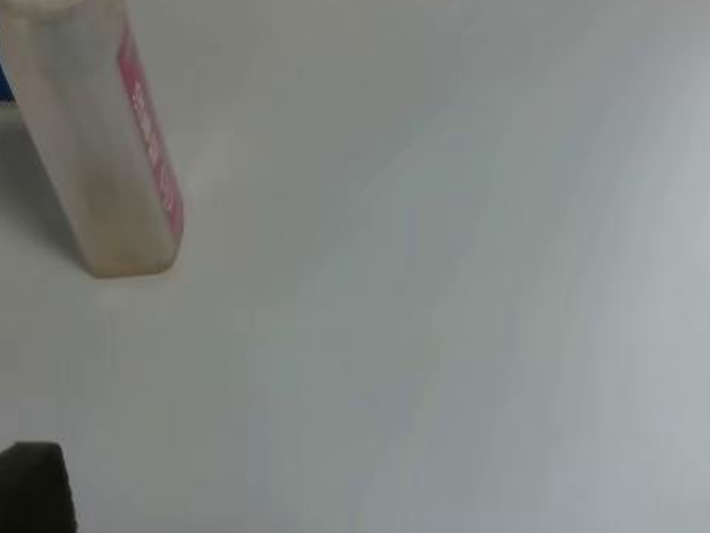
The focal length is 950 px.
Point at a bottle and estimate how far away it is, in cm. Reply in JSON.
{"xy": [86, 109], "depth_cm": 34.5}
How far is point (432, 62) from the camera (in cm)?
50.6
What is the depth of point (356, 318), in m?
0.41
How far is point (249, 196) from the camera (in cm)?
44.5
